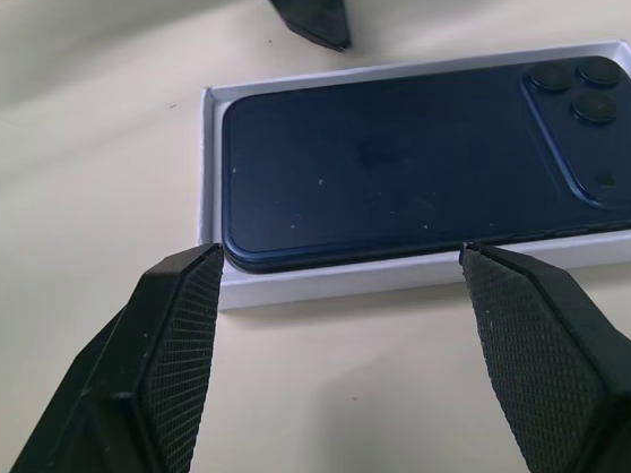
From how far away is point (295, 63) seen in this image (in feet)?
0.702

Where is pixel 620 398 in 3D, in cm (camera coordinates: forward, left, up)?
(5.7, -3.8, -2.0)

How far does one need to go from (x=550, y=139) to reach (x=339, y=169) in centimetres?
7.7

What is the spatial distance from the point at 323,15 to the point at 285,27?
2.5 centimetres

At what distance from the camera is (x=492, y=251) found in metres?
0.092

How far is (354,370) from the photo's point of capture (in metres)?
0.140

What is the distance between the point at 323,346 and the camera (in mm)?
145

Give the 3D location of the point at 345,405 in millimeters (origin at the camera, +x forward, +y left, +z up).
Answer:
(134, -9, -50)

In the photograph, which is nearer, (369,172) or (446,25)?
(369,172)

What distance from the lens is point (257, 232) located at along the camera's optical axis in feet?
0.487

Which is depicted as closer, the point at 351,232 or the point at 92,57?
the point at 351,232

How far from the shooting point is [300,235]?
5.75 inches

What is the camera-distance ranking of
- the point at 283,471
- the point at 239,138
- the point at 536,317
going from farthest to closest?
the point at 239,138 > the point at 283,471 > the point at 536,317

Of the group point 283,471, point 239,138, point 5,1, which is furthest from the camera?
point 5,1

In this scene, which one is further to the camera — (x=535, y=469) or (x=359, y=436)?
(x=359, y=436)

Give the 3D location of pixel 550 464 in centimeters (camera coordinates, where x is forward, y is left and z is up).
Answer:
(6.9, -3.5, -3.4)

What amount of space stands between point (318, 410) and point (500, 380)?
6.4 centimetres

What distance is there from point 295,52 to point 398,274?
13.2 cm

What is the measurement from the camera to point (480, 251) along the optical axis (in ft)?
0.315

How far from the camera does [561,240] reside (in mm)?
146

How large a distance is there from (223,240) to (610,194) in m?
0.130

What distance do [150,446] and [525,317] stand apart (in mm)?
61

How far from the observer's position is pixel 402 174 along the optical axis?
157 millimetres
